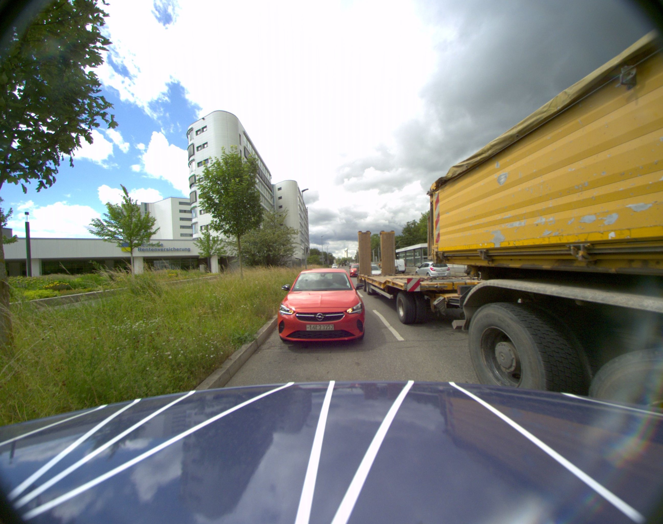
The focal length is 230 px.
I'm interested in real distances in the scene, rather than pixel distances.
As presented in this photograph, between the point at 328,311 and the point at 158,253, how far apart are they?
39.2 metres

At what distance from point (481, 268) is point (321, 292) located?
503 centimetres

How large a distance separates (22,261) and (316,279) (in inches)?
1921

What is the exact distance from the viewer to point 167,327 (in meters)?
4.80

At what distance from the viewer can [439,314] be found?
4.72m

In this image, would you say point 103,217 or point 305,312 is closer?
point 305,312

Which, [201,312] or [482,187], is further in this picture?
[201,312]

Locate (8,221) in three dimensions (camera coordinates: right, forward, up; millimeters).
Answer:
(-18568, 13336, 2488)

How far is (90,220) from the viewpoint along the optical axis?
14.5 metres

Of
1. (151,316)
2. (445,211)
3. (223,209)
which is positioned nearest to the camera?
(445,211)

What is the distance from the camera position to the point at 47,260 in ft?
103

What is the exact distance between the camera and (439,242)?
335 cm

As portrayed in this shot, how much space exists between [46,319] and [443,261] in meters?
8.04

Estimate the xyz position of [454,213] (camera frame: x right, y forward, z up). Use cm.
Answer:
(152, 292, 64)

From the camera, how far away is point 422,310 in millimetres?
5405

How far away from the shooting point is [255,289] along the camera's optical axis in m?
7.88

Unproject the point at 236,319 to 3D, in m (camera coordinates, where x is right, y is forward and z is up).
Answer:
(-2.25, 5.45, -1.28)

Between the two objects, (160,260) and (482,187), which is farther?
(160,260)

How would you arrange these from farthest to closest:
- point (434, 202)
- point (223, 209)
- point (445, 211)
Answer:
1. point (223, 209)
2. point (434, 202)
3. point (445, 211)

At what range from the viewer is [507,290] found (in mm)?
2485

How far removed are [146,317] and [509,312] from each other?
6729 mm

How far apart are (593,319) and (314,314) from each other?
11.0ft

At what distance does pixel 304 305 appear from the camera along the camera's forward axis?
450 cm
